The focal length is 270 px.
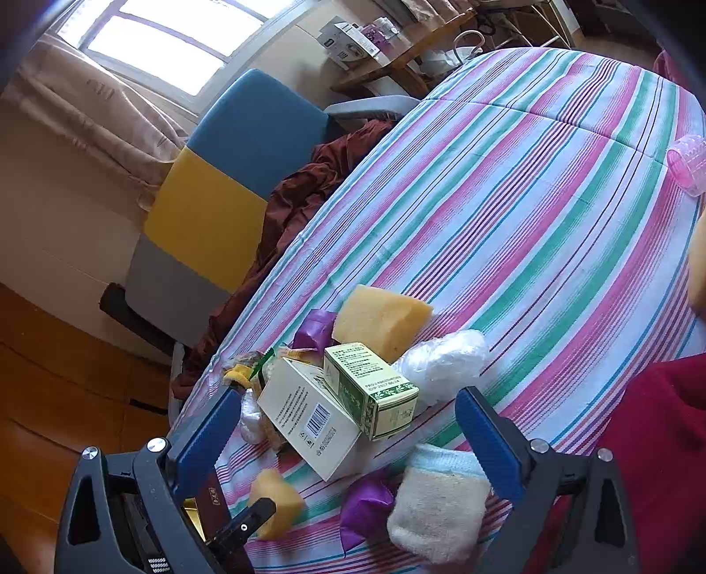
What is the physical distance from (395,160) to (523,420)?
350 mm

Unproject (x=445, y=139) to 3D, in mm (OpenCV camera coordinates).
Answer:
(125, -217, 282)

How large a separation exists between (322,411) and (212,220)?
89.8cm

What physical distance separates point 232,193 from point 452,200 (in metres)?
0.813

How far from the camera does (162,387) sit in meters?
1.283

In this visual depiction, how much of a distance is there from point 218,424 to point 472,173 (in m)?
0.293

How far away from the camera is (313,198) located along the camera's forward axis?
57.2 centimetres

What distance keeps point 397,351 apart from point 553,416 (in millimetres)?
121

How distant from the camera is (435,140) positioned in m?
0.294

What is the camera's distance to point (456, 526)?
109mm

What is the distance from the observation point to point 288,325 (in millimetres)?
363

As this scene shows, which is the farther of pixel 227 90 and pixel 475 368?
pixel 227 90

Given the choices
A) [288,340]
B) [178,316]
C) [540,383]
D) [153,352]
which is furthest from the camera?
[153,352]

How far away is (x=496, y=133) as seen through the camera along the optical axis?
8.82 inches

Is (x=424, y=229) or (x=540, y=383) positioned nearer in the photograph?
(x=540, y=383)

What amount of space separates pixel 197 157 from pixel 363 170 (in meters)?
0.715

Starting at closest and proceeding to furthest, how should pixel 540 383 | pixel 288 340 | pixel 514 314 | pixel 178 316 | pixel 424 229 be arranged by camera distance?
pixel 540 383
pixel 514 314
pixel 424 229
pixel 288 340
pixel 178 316

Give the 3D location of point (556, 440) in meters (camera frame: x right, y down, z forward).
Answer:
(0.121, 0.076, 0.109)

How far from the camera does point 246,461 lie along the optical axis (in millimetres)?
310

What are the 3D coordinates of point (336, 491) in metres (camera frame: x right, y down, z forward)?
(-0.010, 0.161, 0.201)

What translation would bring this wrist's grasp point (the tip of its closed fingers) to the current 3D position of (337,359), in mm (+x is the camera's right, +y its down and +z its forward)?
(-7, -4, 47)

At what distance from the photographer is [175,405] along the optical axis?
32.46 inches

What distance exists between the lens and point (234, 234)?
0.888 metres

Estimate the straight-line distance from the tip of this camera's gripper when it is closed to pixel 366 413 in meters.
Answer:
0.031

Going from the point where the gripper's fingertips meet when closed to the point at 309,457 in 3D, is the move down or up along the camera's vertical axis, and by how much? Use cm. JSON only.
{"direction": "down", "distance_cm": 6.8}

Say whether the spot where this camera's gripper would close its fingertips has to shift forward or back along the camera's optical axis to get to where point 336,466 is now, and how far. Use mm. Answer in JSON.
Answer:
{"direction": "forward", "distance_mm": 27}

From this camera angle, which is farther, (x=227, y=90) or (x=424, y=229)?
(x=227, y=90)
